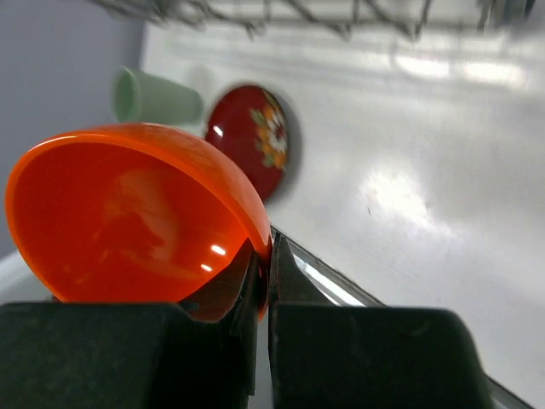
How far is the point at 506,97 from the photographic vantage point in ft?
0.830

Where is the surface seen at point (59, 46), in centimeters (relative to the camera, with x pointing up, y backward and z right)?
(25.5, -54.0, -35.9)

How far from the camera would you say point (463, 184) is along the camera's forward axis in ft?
0.912

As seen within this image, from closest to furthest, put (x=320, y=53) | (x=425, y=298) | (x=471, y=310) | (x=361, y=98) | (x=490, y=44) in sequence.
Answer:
1. (x=490, y=44)
2. (x=471, y=310)
3. (x=425, y=298)
4. (x=361, y=98)
5. (x=320, y=53)

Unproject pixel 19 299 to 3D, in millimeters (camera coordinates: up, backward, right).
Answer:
(-106, -361, -284)

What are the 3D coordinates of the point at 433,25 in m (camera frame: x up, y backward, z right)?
(0.151, -0.281, 0.132)

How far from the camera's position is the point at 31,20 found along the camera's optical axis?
0.502m

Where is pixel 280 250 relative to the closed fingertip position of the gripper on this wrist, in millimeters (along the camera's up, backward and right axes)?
(1, 29, 6)

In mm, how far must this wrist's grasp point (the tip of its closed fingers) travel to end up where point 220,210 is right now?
40

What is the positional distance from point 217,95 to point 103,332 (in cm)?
47.8

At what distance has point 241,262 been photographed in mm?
109

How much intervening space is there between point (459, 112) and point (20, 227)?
0.304 meters

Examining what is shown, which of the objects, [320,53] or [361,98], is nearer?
[361,98]

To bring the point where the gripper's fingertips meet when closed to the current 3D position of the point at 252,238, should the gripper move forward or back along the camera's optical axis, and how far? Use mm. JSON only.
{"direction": "back", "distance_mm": 30}

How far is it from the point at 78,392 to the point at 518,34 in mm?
323

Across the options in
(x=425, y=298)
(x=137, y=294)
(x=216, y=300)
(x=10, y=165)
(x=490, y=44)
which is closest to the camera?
(x=216, y=300)

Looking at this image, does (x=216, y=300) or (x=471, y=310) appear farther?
(x=471, y=310)

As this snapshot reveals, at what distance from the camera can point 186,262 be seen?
186 mm

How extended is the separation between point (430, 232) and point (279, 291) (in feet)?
0.834

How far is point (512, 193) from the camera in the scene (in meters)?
0.256

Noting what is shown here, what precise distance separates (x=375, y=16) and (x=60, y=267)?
1.059 feet

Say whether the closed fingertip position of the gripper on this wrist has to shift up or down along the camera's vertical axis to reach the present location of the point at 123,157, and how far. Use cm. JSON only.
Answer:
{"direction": "up", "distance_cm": 4.0}

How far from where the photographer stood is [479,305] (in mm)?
278

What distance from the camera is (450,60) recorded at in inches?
10.87

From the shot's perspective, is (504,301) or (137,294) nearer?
(137,294)

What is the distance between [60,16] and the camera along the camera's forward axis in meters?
0.523
